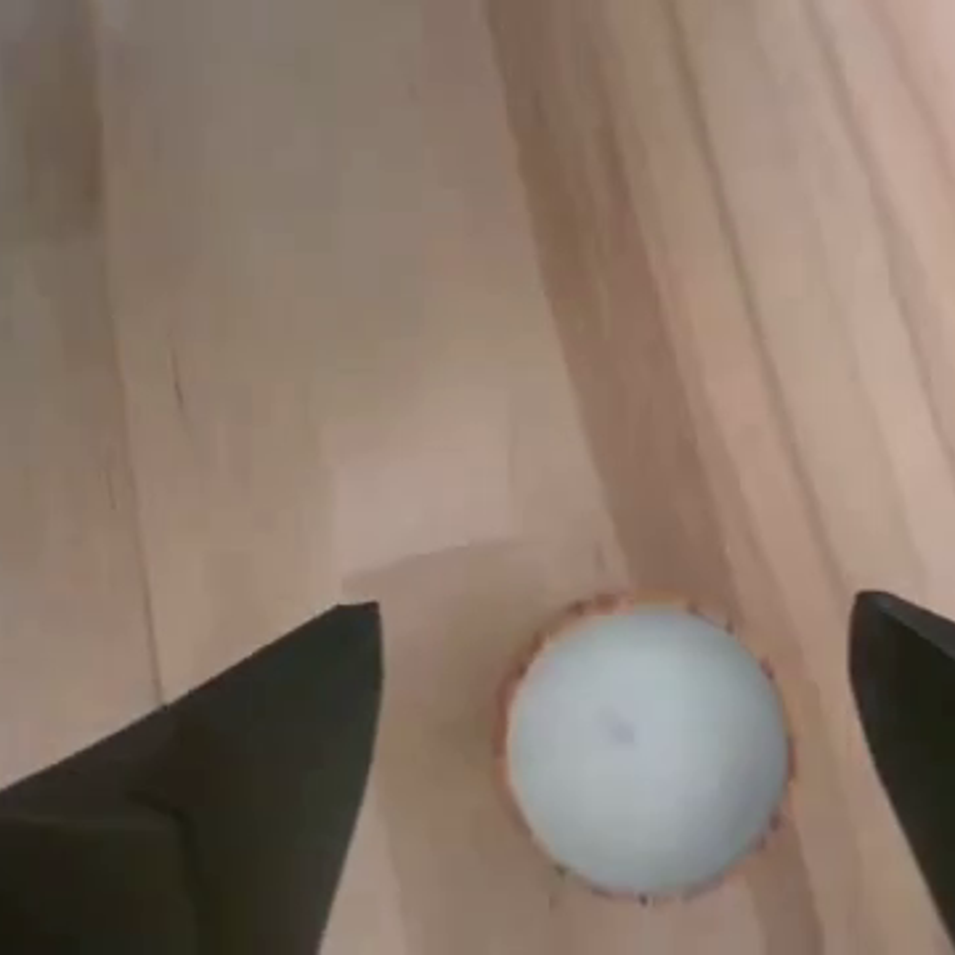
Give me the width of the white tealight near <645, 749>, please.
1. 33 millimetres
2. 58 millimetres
2
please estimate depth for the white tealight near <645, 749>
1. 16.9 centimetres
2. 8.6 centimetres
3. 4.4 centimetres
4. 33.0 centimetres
1
